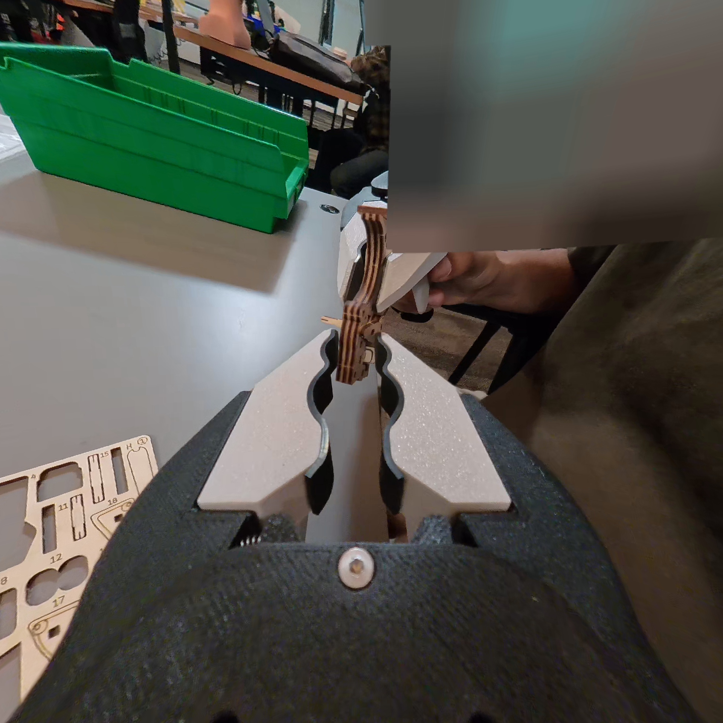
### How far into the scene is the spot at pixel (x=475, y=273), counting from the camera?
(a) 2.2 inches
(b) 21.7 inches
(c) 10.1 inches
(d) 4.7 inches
c

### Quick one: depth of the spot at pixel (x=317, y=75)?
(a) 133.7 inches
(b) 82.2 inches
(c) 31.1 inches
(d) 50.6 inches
d

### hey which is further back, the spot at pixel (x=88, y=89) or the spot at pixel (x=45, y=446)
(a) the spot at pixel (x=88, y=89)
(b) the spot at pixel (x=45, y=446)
a

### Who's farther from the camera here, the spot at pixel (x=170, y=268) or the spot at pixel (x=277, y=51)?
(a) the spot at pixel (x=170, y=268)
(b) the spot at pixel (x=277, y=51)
b

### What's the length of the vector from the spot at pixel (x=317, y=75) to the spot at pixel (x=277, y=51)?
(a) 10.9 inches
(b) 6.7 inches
b

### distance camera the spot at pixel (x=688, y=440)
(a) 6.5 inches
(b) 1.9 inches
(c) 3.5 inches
a

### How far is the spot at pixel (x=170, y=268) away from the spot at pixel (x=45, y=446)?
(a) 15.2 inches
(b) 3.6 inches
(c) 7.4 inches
c

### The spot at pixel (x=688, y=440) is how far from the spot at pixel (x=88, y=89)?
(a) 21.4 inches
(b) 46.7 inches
a

